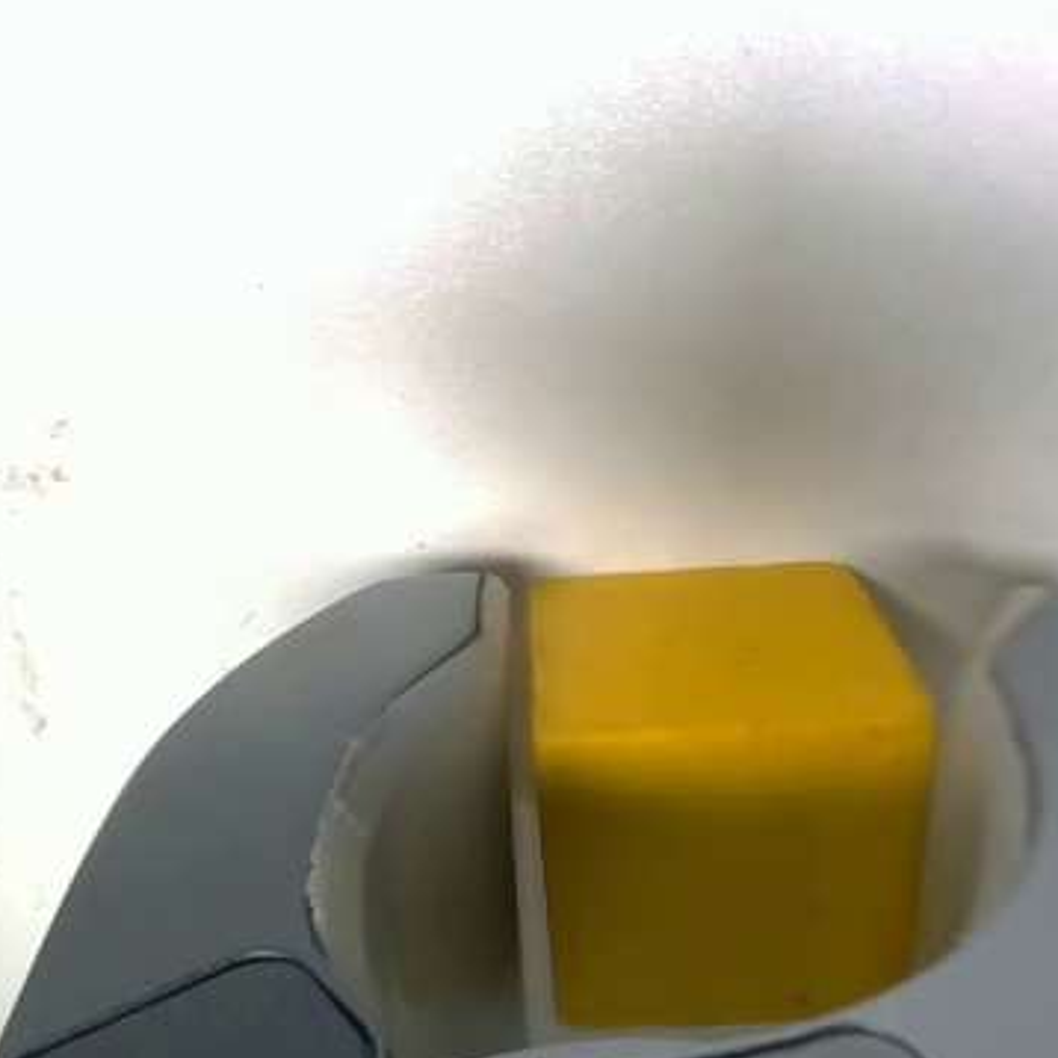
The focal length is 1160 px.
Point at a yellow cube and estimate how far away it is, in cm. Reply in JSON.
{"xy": [731, 722], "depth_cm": 11.1}
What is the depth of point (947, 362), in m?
0.134
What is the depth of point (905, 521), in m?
0.144
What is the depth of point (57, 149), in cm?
12.7
